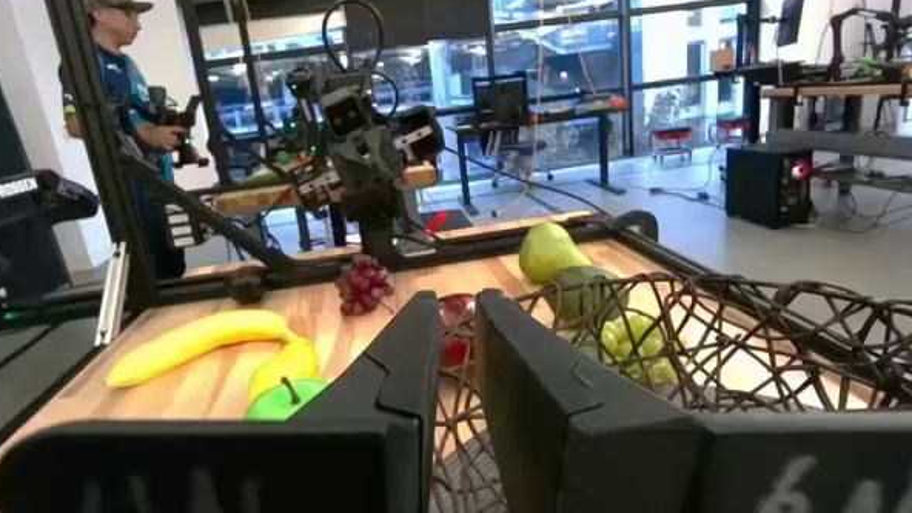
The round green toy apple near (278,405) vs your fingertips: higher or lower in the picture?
lower
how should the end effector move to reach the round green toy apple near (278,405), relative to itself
left by 11.3 cm, down by 19.3 cm, forward by 20.1 cm
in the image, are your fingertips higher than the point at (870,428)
yes
